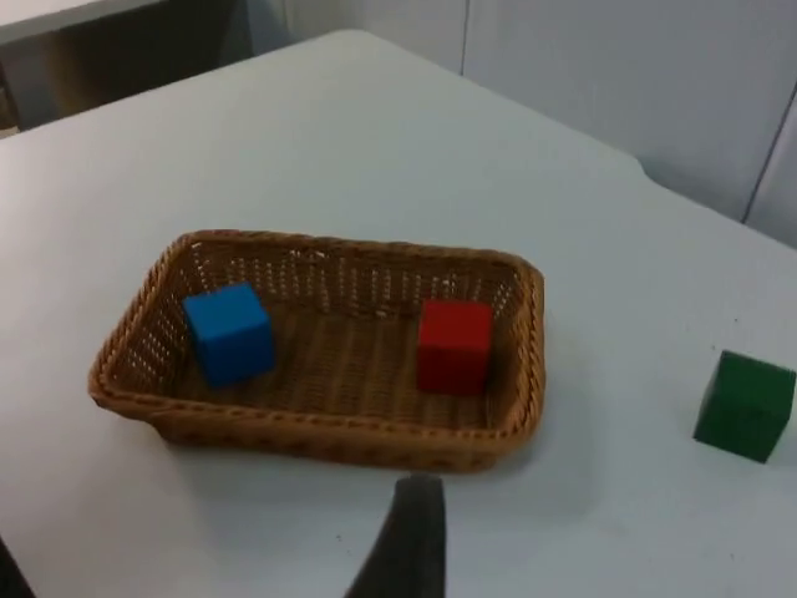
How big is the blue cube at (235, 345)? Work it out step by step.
Actual size: about 6.8 cm
Opposite edges: (220, 289), (244, 378)
Size in pixels = sqrt((244 - 220)^2 + (378 - 289)^2) = 92 px
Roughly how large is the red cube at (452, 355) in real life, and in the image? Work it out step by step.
Actual size: about 6.7 cm
Opposite edges: (449, 394), (457, 302)
Size in pixels = sqrt((457 - 449)^2 + (394 - 302)^2) = 92 px
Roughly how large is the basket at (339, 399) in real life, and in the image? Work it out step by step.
Actual size: about 29.4 cm
Opposite edges: (113, 330), (543, 368)
Size in pixels = sqrt((543 - 113)^2 + (368 - 330)^2) = 432 px
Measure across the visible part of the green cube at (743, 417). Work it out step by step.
Actual size: about 6.5 cm
Opposite edges: (732, 451), (762, 361)
Size in pixels = sqrt((762 - 732)^2 + (451 - 361)^2) = 95 px
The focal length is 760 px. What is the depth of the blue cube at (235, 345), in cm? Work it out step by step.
Depth = focal length * actual size / size in pixels = 760 * 6.8 / 92 = 56.2 cm
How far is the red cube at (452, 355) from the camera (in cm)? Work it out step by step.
Depth = focal length * actual size / size in pixels = 760 * 6.7 / 92 = 55.3 cm
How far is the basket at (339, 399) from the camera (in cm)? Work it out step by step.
Depth = focal length * actual size / size in pixels = 760 * 29.4 / 432 = 51.7 cm
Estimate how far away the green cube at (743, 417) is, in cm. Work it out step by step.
Depth = focal length * actual size / size in pixels = 760 * 6.5 / 95 = 52.0 cm
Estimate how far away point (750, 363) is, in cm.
53.2
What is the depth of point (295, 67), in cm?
98.1
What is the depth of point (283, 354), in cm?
58.6
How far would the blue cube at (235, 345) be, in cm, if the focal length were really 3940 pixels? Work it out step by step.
Depth = focal length * actual size / size in pixels = 3940 * 6.8 / 92 = 291.2 cm
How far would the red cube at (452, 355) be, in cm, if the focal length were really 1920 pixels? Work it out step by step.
Depth = focal length * actual size / size in pixels = 1920 * 6.7 / 92 = 139.8 cm
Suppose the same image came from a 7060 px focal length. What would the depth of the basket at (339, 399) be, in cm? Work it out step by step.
Depth = focal length * actual size / size in pixels = 7060 * 29.4 / 432 = 480.5 cm
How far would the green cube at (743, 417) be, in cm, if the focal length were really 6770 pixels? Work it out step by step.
Depth = focal length * actual size / size in pixels = 6770 * 6.5 / 95 = 463.2 cm
